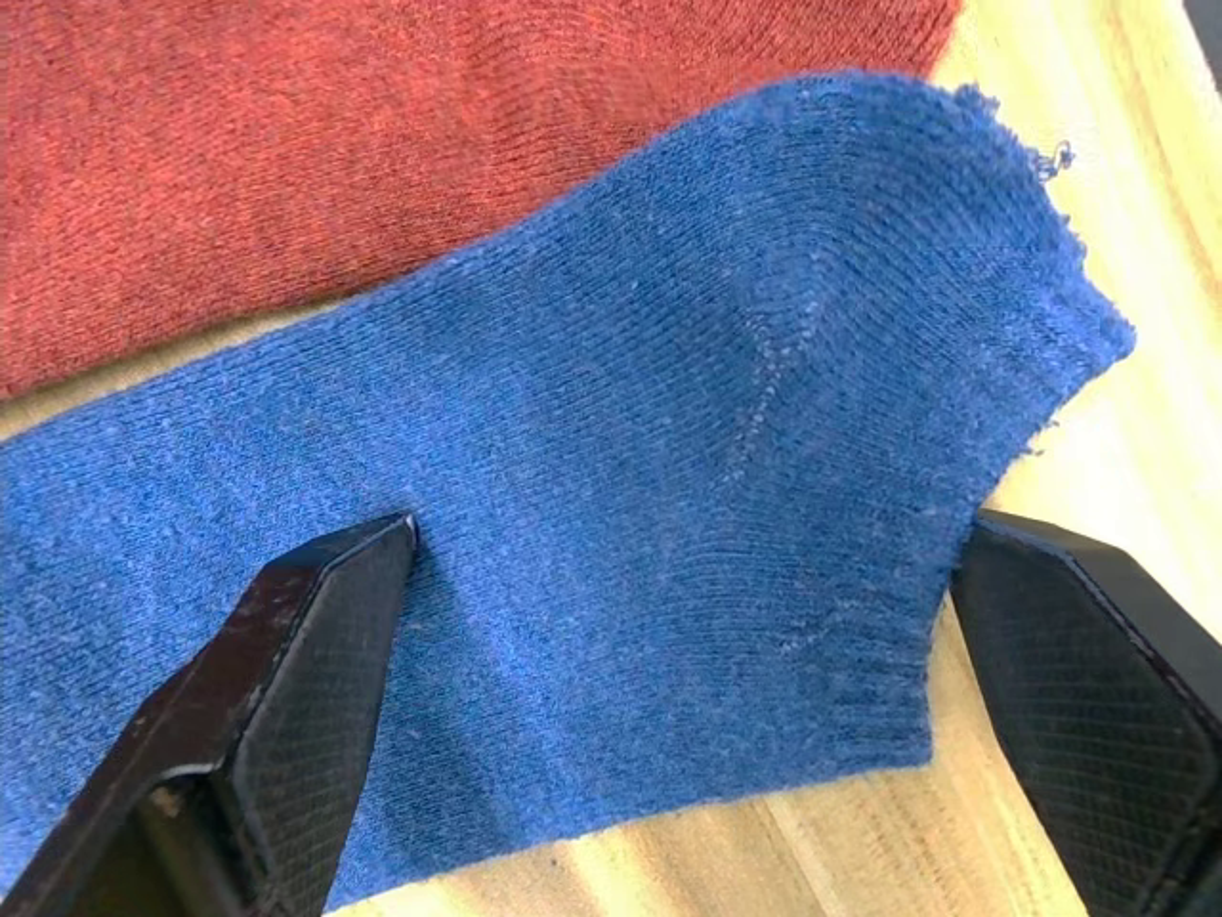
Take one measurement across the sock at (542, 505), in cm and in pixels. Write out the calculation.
Real size ≈ 7.9 cm
Endpoints: (479, 246), (618, 819)
Apparent size = sqrt((618 - 479)^2 + (819 - 246)^2) = 590 px
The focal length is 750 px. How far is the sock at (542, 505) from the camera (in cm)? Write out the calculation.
Distance from the camera = focal length * real size / apparent size = 750 * 7.9 / 590 = 10.0 cm
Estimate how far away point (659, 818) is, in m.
0.106
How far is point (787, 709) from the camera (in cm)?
9.7
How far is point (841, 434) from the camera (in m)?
0.092
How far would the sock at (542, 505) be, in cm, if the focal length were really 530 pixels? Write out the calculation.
Distance from the camera = focal length * real size / apparent size = 530 * 7.9 / 590 = 7.1 cm
